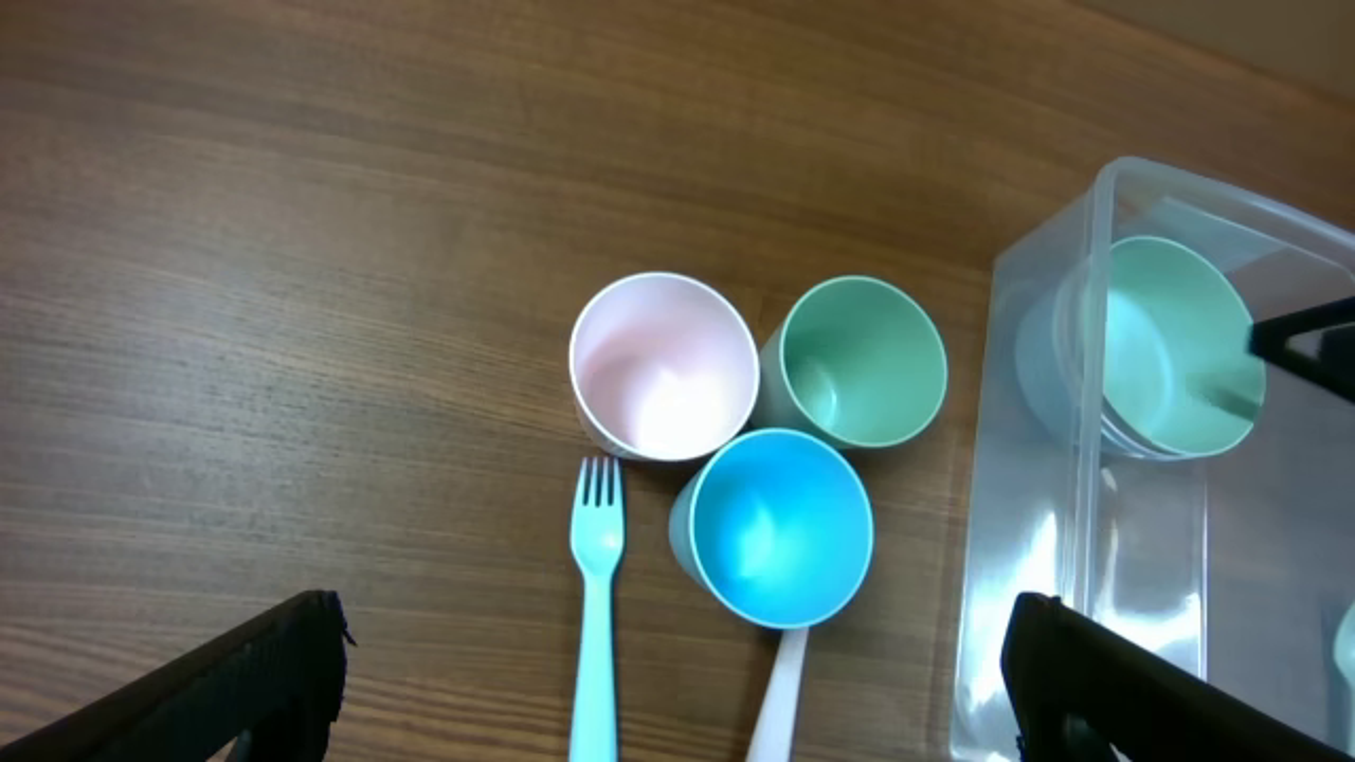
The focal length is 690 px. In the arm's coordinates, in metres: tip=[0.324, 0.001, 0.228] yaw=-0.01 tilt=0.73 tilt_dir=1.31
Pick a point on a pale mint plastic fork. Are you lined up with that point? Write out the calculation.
Pale mint plastic fork: at (600, 519)
Where the gripper would land if lowered vertically: (566, 577)
Error right in the image ≈ 0.014 m
Error up in the image ≈ 0.026 m
Image right, in the arm's axes = (cos(yaw), sin(yaw)) = (cos(-0.01), sin(-0.01)) = (1.000, -0.010)
Image up, in the arm's axes = (-sin(yaw), cos(yaw)) = (0.010, 1.000)
Move = error right × image right + error up × image up = 0.014 × (1.000, -0.010) + 0.026 × (0.010, 1.000) = (0.014, 0.026) m
New position = tip + move = (0.324, 0.001) + (0.014, 0.026) = (0.338, 0.027) m
Distance to move = √(0.014² + 0.026²) = 0.030 m
Lined up (within 0.02 m)? 0.030 ≥ 0.02, so no
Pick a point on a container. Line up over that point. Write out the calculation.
Container: at (1193, 549)
Where the gripper would land if lowered vertically: (566, 577)
Error right in the image ≈ 0.372 m
Error up in the image ≈ 0.016 m
Image right, in the arm's axes = (cos(yaw), sin(yaw)) = (cos(-0.01), sin(-0.01)) = (1.000, -0.010)
Image up, in the arm's axes = (-sin(yaw), cos(yaw)) = (0.010, 1.000)
Move = error right × image right + error up × image up = 0.372 × (1.000, -0.010) + 0.016 × (0.010, 1.000) = (0.372, 0.012) m
New position = tip + move = (0.324, 0.001) + (0.372, 0.012) = (0.696, 0.013) m
Distance to move = √(0.372² + 0.012²) = 0.372 m
Lined up before the move (within 0.02 m)? 0.372 ≥ 0.02, so no
